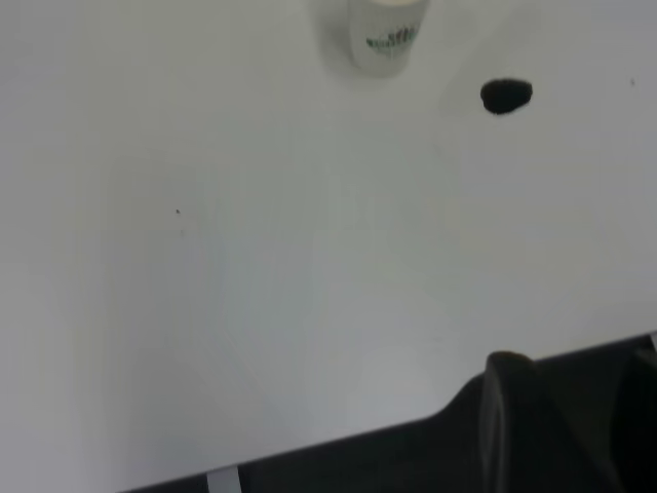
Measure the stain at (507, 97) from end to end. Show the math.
Physical span ≈ 5.0 cm
Edge pixels: (480, 97), (531, 97)
Span in pixels = 531 - 480 = 51 px
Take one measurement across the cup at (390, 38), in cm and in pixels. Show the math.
Physical span ≈ 6.1 cm
Edge pixels: (350, 38), (416, 38)
Span in pixels = 416 - 350 = 66 px
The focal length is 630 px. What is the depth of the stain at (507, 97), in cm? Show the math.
Distance = focal length × physical span / span in pixels = 630 × 5.0 / 51 = 61.8 cm
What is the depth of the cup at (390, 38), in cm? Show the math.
Distance = focal length × physical span / span in pixels = 630 × 6.1 / 66 = 58.2 cm
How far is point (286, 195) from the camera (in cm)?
59.1
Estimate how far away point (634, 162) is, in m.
0.613
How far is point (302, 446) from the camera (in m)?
0.514
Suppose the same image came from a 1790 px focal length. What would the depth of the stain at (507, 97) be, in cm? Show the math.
Distance = focal length × physical span / span in pixels = 1790 × 5.0 / 51 = 175.5 cm
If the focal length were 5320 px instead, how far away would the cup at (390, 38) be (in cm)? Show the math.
Distance = focal length × physical span / span in pixels = 5320 × 6.1 / 66 = 491.7 cm
